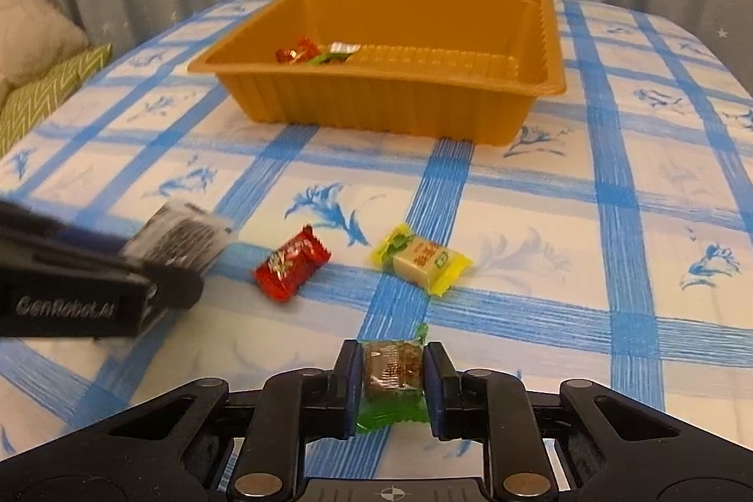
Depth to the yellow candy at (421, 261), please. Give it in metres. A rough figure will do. 0.22 m
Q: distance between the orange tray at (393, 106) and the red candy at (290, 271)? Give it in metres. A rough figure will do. 0.15 m
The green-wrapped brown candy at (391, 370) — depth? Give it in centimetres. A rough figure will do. 13 cm
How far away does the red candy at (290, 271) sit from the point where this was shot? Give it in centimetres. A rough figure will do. 22 cm
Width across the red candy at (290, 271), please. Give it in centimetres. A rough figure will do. 2 cm
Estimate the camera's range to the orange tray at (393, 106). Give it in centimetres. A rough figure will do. 31 cm
